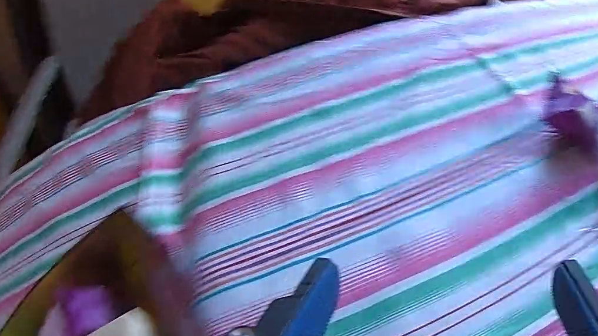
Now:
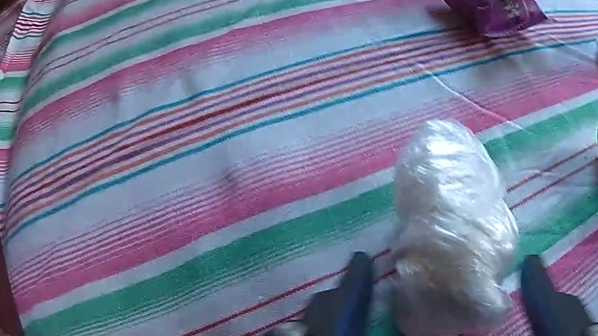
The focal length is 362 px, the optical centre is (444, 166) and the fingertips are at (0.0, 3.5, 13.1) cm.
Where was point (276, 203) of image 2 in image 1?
[431, 264]
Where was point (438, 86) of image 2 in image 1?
[522, 177]
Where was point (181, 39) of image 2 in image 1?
[332, 155]
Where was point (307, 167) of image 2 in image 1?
[449, 240]
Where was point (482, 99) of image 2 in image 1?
[550, 183]
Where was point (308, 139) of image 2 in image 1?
[447, 222]
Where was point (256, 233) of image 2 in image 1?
[420, 284]
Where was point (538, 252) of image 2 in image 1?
[590, 280]
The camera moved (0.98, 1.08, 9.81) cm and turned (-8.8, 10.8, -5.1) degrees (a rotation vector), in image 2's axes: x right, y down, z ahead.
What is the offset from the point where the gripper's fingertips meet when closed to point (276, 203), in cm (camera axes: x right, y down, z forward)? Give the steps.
Match in image 1: (431, 264)
Lens distortion: too large to triangulate
Depth ≈ 12.8 cm
Right of the camera ≈ -6.5 cm
Down from the camera ≈ 1.4 cm
From the fingertips = (right, down, depth) - fingertips = (-6.5, 1.4, 12.8) - (0.0, 3.5, 13.1) = (-6.5, -2.1, -0.3) cm
Between the fingers? no
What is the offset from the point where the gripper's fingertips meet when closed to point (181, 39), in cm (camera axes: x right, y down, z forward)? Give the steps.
Match in image 1: (332, 155)
Lens distortion: too large to triangulate
Depth ≈ 15.1 cm
Right of the camera ≈ -14.5 cm
Down from the camera ≈ -7.0 cm
From the fingertips = (right, down, depth) - fingertips = (-14.5, -7.0, 15.1) - (0.0, 3.5, 13.1) = (-14.5, -10.5, 2.0) cm
Between the fingers? no
